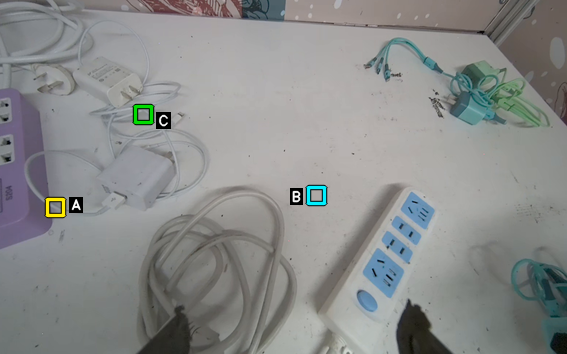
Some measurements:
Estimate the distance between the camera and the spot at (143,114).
32.7 centimeters
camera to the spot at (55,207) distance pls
24.3 centimeters
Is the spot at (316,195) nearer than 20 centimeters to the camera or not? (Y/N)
N
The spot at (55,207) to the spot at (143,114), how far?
13.9 centimeters
